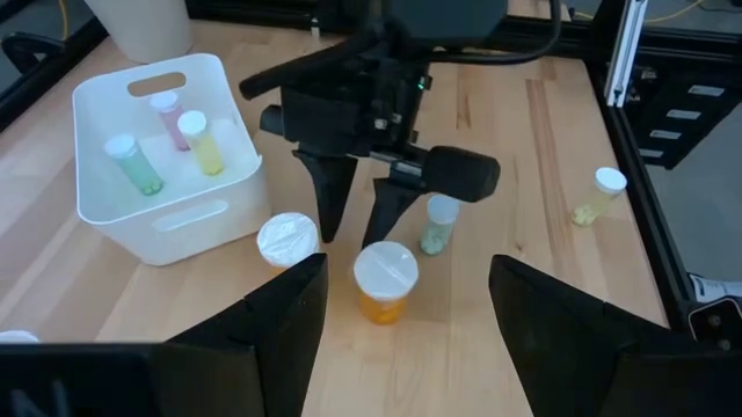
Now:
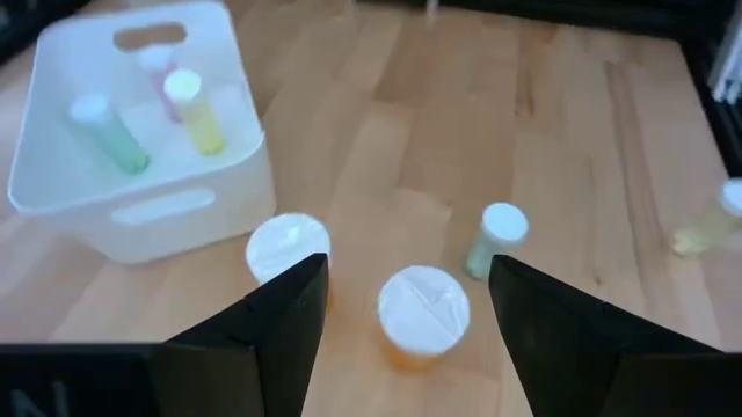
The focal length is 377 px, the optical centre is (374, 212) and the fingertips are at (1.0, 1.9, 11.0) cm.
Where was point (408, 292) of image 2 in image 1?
[374, 258]
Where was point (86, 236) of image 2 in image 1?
[128, 244]
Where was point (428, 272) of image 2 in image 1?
[388, 245]
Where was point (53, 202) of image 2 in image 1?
[103, 218]
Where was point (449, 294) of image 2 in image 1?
[403, 259]
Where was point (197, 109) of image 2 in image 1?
[205, 141]
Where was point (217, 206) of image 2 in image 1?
[226, 214]
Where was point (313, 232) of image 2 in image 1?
[305, 224]
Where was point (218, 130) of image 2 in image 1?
[219, 155]
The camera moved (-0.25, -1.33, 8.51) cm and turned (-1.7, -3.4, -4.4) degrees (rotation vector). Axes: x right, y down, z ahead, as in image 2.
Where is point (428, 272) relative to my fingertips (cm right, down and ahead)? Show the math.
In image 1: (388, 245)
Lens distortion: small
Corrected for the turn = (388, 245) rotated by (1.7, 3.4, 4.4) degrees = (408, 236)
Disparity in y = 236 - 272 = -36 px
Pixels from centre = 236 - 212 = 24 px
Depth = (focal length * move down - pixels from centre * move ahead) / disparity = (377 * (-1.33) - 24 * 8.51) / (-36) = (-501.41 - 204.24) / (-36) = -705.65 / (-36) = 19.6 cm
Right of the camera = (x - centre x) * depth / focal length = (428 - 374) * 19.6 / 377 = 2.8 cm
Down from the camera = (y - centre y) * depth / focal length = (272 - 212) * 19.6 / 377 = 3.1 cm
Offset = (right, down, depth) - fingertips = (2.8, 3.1, 19.6) - (1.0, 1.9, 11.0) = (1.8, 1.2, 8.6) cm
Is that point where the fingertips would close? no
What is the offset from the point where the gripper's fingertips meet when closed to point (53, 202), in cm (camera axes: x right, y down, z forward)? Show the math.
In image 1: (103, 218)
Lens distortion: small
Corrected for the turn = (103, 218) rotated by (1.7, 3.4, 4.4) degrees = (136, 188)
Disparity in x = 136 - 53 = 83 px
Pixels from centre = 136 - 374 = -238 px
Depth = (focal length * move right - pixels from centre * move ahead) / disparity = (377 * (-0.25) - (-238) * 8.51) / 83 = (-94.25 - (-2025.38)) / 83 = 1931.13 / 83 = 23.3 cm
Right of the camera ~ -20.1 cm
Down from the camera ~ -0.6 cm
Offset = (right, down, depth) - fingertips = (-20.1, -0.6, 23.3) - (1.0, 1.9, 11.0) = (-21.1, -2.5, 12.3) cm
Is that point where the fingertips would close? no
